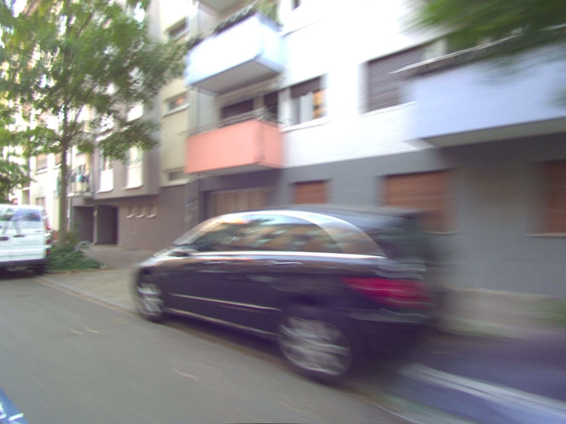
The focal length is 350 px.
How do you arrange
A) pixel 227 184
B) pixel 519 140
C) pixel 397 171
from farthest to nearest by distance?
pixel 227 184 > pixel 397 171 > pixel 519 140

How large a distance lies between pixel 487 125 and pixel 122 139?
1113cm

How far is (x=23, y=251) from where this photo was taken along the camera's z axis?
339 inches

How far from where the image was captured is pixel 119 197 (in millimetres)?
15051

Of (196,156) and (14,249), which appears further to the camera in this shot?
(196,156)

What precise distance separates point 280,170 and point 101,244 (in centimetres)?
1278

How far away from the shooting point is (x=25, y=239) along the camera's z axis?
8.63 m

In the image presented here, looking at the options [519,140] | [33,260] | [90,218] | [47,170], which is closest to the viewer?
[519,140]

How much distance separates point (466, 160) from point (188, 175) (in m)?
8.84

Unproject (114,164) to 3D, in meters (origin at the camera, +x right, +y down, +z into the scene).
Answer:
(-7.49, -2.04, 15.36)

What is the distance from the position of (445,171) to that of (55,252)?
36.8 ft

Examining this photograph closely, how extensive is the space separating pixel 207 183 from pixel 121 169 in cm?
537

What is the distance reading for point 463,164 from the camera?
23.5 feet

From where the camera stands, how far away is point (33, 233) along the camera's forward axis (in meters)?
8.79

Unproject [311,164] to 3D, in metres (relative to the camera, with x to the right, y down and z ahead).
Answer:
(0.75, -1.23, 9.41)

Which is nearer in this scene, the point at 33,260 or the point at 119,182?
the point at 33,260

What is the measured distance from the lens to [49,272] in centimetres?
958

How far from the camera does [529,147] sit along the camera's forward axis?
6.50 metres

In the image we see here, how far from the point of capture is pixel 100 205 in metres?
17.4

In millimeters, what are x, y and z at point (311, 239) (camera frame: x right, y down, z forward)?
(276, 268, 3543)

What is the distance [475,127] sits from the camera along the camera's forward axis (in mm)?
5919

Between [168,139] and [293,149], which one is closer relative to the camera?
[293,149]

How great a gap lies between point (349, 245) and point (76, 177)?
58.4ft
